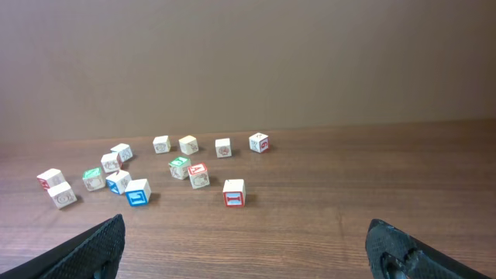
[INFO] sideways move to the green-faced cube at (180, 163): 12.2 cm to the left
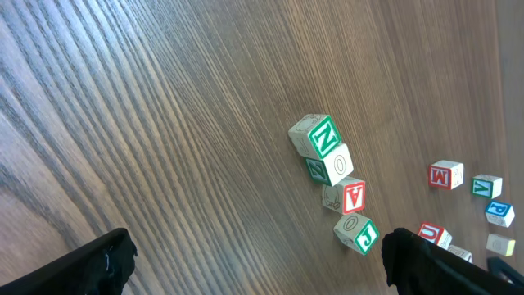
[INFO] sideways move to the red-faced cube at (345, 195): 7.9 cm to the right
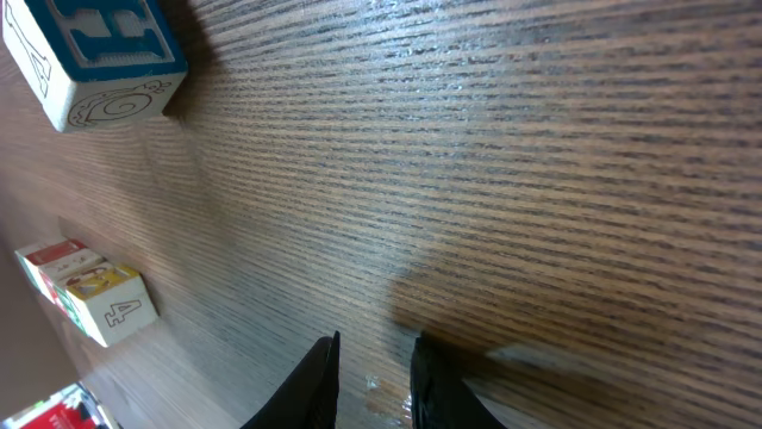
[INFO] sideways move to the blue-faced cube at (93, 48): 6.9 cm to the left
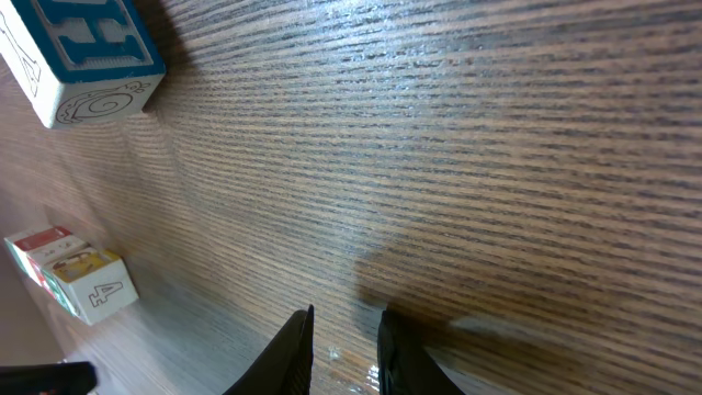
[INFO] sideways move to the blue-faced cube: 7.1 cm to the left
